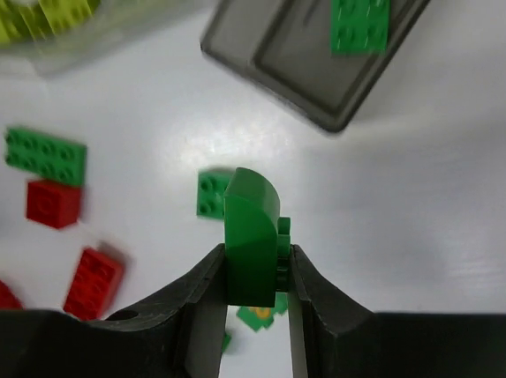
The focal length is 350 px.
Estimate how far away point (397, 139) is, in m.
0.216
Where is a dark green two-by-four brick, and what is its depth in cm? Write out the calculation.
Location: (56, 159)
Opposite edges: (7, 145), (84, 167)
Apparent size = sqrt((84 - 7)^2 + (167 - 145)^2) = 80 px
True size ≈ 6.4 cm
Distance = focal length * true size / apparent size = 350 * 6.4 / 80 = 28.0 cm
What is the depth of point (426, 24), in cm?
19.7
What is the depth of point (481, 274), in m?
0.225
